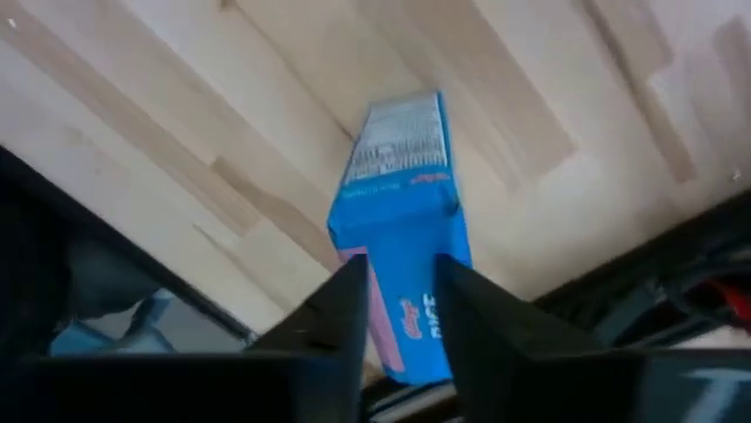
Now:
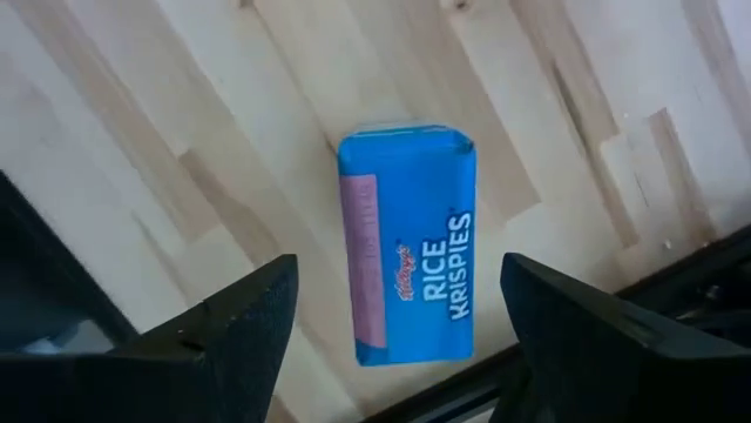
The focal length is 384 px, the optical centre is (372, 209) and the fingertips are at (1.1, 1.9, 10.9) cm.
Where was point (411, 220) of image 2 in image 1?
[408, 278]
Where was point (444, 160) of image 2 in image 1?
[431, 220]
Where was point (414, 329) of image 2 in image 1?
[428, 357]
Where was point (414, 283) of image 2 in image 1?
[421, 326]
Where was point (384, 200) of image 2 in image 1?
[379, 268]
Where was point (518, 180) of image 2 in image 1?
[549, 133]
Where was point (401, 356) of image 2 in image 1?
[418, 376]
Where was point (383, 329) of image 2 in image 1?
[399, 359]
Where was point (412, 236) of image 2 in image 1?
[412, 291]
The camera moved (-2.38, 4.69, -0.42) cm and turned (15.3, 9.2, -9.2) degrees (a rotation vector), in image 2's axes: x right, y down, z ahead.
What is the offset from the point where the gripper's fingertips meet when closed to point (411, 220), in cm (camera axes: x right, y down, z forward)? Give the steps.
In image 1: (408, 278)
Lens distortion: small
With the camera's turn undone = (408, 278) rotated by (-15.3, -9.2, 9.2) degrees = (325, 392)
Disparity in y = 392 - 220 = 172 px
Pixels from centre = 392 - 209 = 183 px
Depth = (focal length * move down - pixels from centre * move ahead) / disparity = (384 * 4.69 - 183 * (-0.42)) / 172 = (1800.96 - (-76.86)) / 172 = 1877.82 / 172 = 10.9 cm
Right of the camera = (x - centre x) * depth / focal length = (411 - 372) * 10.9 / 384 = 1.1 cm
Down from the camera = (y - centre y) * depth / focal length = (220 - 209) * 10.9 / 384 = 0.3 cm
Offset = (right, down, depth) - fingertips = (1.1, 0.3, 10.9) - (1.1, 1.9, 10.9) = (0.0, -1.6, 0.0) cm
Is that point where the fingertips would close? maybe
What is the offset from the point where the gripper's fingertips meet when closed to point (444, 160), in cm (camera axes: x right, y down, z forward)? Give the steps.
In image 1: (431, 220)
Lens distortion: small
With the camera's turn undone = (431, 220) rotated by (-15.3, -9.2, 9.2) degrees = (359, 330)
Disparity in y = 330 - 160 = 170 px
Pixels from centre = 330 - 209 = 121 px
Depth = (focal length * move down - pixels from centre * move ahead) / disparity = (384 * 4.69 - 121 * (-0.42)) / 170 = (1800.96 - (-50.82)) / 170 = 1851.78 / 170 = 10.9 cm
Right of the camera = (x - centre x) * depth / focal length = (444 - 372) * 10.9 / 384 = 2.0 cm
Down from the camera = (y - centre y) * depth / focal length = (160 - 209) * 10.9 / 384 = -1.4 cm
Offset = (right, down, depth) - fingertips = (2.0, -1.4, 10.9) - (1.1, 1.9, 10.9) = (0.9, -3.3, 0.0) cm
Is that point where the fingertips would close? no
